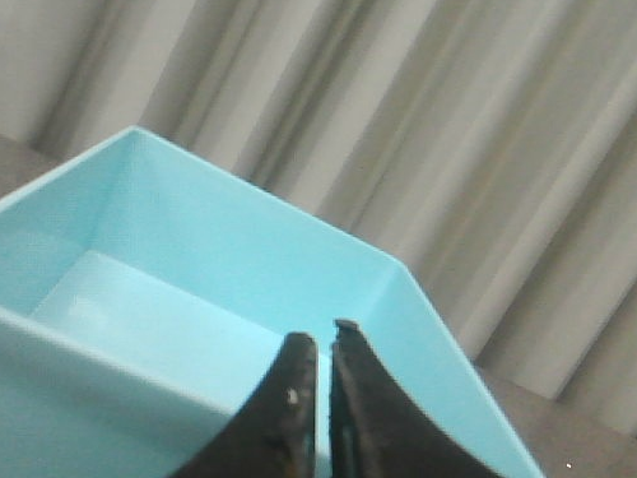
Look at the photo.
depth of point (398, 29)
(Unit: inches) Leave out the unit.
25.4
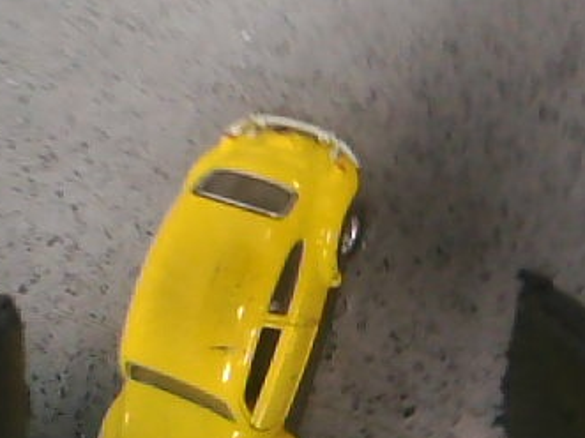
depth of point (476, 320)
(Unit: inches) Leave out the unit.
8.5
